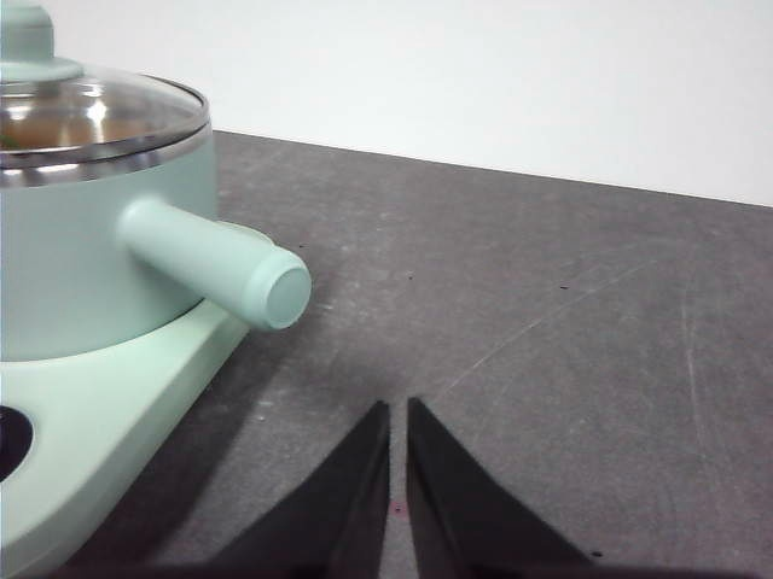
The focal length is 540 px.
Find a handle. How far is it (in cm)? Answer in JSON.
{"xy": [230, 264], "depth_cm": 20.0}
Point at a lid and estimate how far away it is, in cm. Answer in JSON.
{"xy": [68, 111], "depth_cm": 25.5}
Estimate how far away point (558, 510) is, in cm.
26.3
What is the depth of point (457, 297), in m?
0.428
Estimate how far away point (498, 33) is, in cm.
63.5
